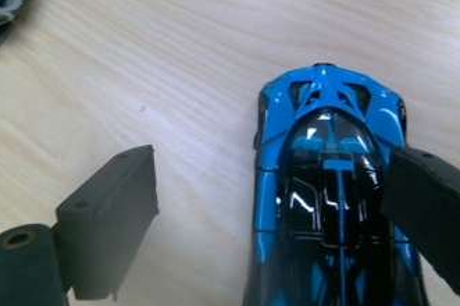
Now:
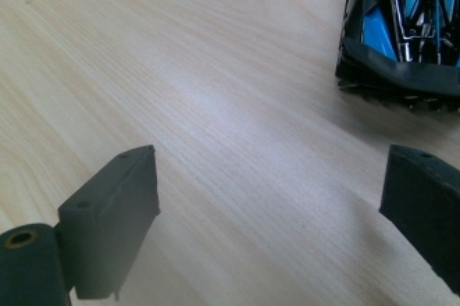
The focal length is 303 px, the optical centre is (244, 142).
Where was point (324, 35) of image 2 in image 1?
[230, 259]
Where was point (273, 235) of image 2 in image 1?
out of view
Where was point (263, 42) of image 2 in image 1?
[158, 273]
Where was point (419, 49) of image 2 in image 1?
out of view
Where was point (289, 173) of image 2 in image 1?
out of view
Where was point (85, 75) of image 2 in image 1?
out of view
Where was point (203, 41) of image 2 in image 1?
hidden
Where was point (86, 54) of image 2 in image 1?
out of view
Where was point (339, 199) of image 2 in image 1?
out of view
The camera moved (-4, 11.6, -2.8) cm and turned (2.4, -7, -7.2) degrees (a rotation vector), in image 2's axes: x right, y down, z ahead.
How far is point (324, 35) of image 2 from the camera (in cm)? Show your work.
Same point in image 1: (230, 259)
Lens distortion: small
With the camera's turn undone = (230, 259) rotated by (-2.4, 7, 7.2) degrees = (251, 273)
Disparity in y = 273 - 35 = 238 px
Pixels from centre = 273 - 142 = 131 px
Depth = (focal length * move down - pixels from centre * move ahead) / disparity = (303 * 11.6 - 131 * (-2.8)) / 238 = (3514.8 - (-366.8)) / 238 = 3881.6 / 238 = 16.3 cm
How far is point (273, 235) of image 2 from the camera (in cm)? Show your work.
Same point in image 1: out of view, so can't triangulate
Estimated depth: about 12.0 cm
